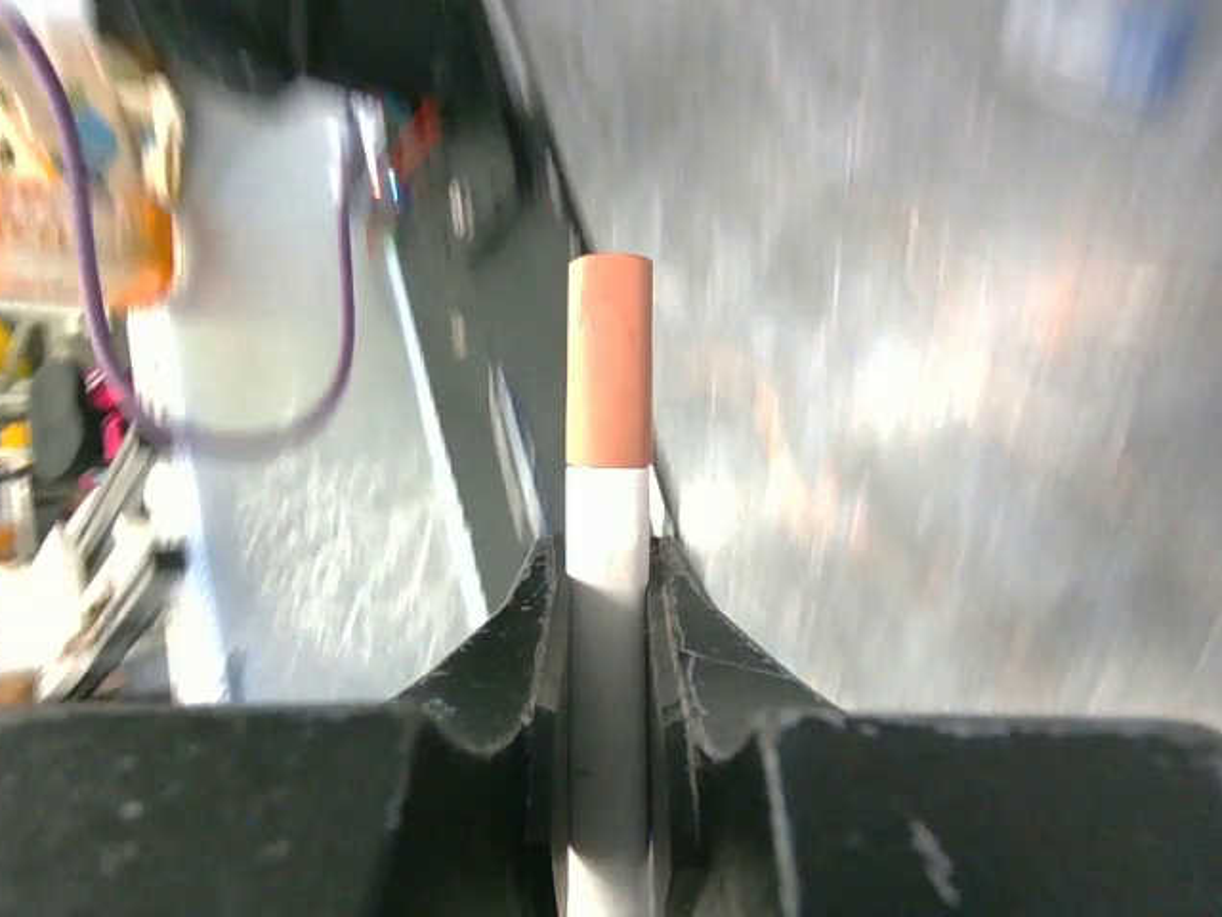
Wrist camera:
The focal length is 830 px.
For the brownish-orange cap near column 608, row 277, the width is 1.2 centimeters.
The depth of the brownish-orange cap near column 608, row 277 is 11.7 centimeters.
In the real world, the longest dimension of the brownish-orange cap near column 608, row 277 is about 3.0 centimeters.
